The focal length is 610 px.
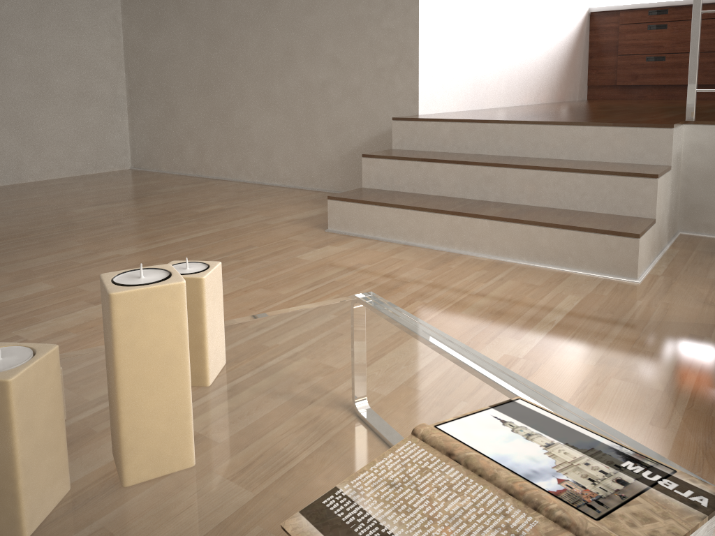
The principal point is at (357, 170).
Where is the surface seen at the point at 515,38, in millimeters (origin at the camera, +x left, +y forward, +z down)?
(-1050, 4058, -873)

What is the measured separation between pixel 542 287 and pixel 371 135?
1.63 m

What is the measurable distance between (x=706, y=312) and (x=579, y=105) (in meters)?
2.76

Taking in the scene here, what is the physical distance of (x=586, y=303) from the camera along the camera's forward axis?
1.69m

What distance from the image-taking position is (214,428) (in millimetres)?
643

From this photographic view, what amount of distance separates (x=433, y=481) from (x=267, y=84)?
336cm

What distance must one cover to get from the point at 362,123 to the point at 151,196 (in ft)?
4.13

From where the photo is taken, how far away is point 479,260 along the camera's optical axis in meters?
2.11

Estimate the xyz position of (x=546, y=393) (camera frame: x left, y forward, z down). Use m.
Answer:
(-0.22, 0.71, 0.26)

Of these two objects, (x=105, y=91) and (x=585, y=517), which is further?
(x=105, y=91)

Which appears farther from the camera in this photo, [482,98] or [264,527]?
[482,98]

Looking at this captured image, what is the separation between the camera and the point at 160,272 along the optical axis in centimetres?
58

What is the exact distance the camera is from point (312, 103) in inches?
138

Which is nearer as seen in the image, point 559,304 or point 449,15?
point 559,304

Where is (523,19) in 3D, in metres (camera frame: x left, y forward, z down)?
(-1.12, 4.14, -1.02)

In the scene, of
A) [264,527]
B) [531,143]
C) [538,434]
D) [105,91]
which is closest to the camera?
[264,527]

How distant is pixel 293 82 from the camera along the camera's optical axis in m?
3.57

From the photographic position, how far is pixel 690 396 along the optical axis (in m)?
1.18

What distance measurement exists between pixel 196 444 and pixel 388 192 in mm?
2026

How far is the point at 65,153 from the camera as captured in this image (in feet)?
13.8

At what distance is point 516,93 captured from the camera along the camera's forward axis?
4137 mm

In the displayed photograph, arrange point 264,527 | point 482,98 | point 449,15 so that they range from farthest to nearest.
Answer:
point 482,98
point 449,15
point 264,527

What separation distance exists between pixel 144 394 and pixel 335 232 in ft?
6.51
